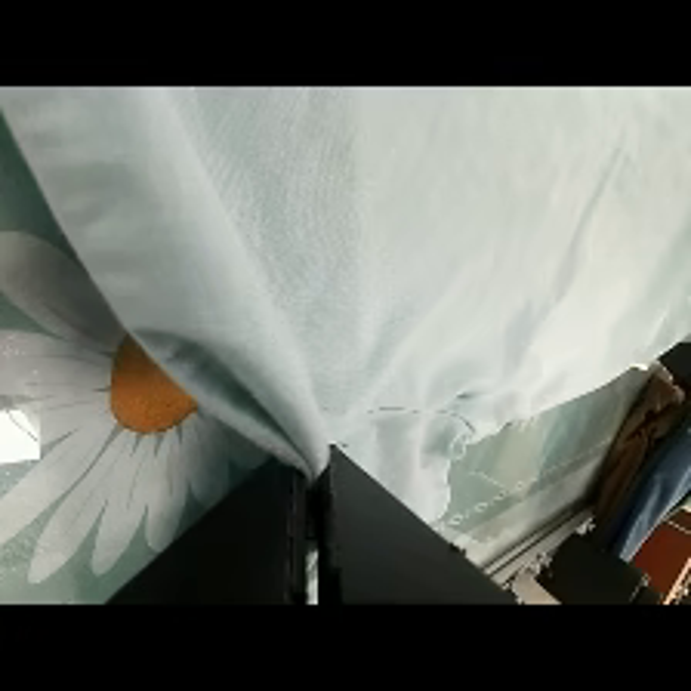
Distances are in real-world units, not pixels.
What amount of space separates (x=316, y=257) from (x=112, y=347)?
0.210 feet

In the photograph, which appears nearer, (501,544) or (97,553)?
(97,553)

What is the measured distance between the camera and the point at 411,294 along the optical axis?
10.14 inches

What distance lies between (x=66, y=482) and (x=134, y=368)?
0.032 m

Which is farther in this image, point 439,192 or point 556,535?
point 556,535

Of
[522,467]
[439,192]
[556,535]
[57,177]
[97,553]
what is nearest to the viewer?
[57,177]

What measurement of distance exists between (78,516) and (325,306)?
90 millimetres

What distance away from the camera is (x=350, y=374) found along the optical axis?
24.4cm

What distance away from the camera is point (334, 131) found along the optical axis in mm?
193

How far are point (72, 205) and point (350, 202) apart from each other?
0.297ft

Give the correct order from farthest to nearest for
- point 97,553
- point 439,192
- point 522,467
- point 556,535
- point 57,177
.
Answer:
point 556,535
point 522,467
point 439,192
point 97,553
point 57,177

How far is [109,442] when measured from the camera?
7.26 inches

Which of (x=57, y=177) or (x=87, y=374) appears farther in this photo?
(x=87, y=374)

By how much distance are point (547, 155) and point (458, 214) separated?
6.5cm

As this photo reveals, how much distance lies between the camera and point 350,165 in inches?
7.99

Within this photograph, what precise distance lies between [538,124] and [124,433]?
197 millimetres

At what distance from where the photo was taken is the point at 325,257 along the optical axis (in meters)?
0.210

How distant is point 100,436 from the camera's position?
0.594 feet

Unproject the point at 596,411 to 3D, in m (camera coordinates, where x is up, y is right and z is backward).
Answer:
(-0.045, 0.228, -0.614)

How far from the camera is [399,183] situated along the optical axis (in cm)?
22.9

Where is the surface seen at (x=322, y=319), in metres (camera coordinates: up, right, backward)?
(0.011, 0.000, -0.222)

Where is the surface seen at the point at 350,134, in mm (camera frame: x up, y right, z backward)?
(60, 8, -198)

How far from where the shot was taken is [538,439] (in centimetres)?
50.7
